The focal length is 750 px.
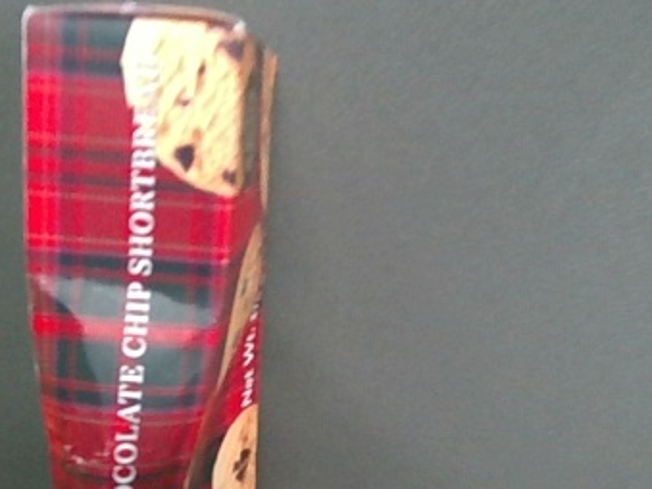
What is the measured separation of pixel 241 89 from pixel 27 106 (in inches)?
1.36

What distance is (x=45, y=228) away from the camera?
0.12 meters

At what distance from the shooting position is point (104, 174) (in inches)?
4.65

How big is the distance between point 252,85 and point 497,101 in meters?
0.07

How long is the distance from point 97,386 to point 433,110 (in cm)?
10.2

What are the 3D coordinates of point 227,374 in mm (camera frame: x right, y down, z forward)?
(-21, 28, 156)

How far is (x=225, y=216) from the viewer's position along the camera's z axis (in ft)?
0.41

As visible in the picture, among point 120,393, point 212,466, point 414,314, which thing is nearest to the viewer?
point 120,393

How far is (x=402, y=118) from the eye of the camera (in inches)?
7.08

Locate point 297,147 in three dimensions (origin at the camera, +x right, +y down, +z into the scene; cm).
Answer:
(-0.7, -2.2, 17.9)

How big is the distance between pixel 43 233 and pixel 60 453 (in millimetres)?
38

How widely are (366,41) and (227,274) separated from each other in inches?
2.93

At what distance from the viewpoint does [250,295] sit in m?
0.16

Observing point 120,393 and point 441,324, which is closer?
point 120,393

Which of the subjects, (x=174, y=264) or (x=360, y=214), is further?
(x=360, y=214)

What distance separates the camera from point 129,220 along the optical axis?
0.391ft

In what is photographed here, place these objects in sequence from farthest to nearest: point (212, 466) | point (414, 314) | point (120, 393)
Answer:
point (414, 314) → point (212, 466) → point (120, 393)

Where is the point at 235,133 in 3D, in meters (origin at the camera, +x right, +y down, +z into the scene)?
(-0.015, -0.018, 0.123)

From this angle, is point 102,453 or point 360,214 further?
point 360,214

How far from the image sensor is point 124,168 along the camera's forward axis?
118 millimetres

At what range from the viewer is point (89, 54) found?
116 millimetres

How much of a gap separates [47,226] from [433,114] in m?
0.10

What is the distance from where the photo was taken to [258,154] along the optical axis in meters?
0.14
